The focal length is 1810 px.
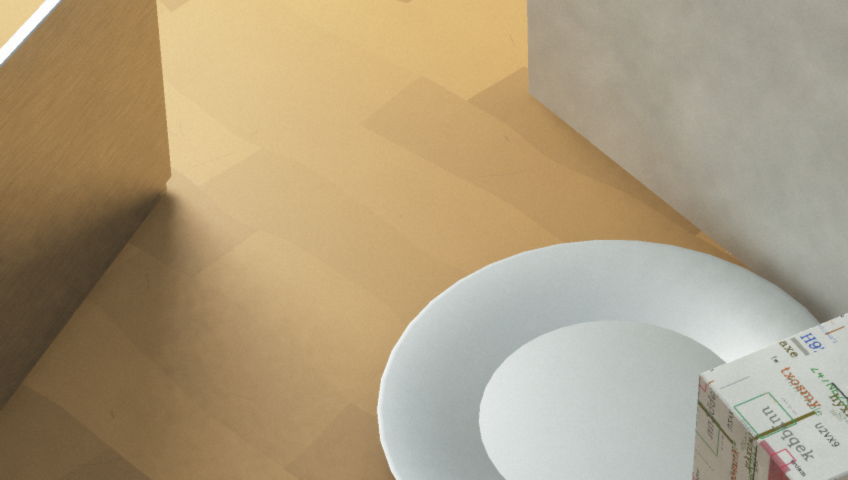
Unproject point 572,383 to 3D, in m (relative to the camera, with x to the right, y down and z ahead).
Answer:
(0.083, 0.080, 1.008)

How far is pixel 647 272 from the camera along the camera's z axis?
1.059 meters

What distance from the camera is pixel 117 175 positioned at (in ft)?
3.536

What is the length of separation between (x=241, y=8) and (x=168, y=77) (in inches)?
3.60

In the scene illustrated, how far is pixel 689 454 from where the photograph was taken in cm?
96.5

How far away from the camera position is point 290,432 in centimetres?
99.7

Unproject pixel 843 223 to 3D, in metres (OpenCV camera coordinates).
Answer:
(0.226, -0.009, 0.977)

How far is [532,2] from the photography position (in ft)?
3.807

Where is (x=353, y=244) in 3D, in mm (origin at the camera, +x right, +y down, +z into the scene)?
(-43, 3, 1110)

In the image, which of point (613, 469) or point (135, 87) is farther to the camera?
point (135, 87)

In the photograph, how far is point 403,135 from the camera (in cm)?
118.8

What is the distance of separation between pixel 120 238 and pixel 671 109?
34.3 cm

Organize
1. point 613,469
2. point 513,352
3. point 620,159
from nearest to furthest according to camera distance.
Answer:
point 613,469 < point 513,352 < point 620,159

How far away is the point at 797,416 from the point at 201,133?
59.2 cm

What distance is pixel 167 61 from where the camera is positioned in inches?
49.76

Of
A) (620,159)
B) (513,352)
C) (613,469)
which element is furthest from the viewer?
(620,159)

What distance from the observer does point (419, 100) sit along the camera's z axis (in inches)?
47.84

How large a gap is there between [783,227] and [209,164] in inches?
14.82

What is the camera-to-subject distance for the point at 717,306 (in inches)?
40.83

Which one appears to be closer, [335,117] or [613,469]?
[613,469]

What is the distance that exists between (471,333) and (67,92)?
262 mm

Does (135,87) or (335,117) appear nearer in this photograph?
(135,87)

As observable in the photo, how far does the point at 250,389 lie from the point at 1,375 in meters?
0.138
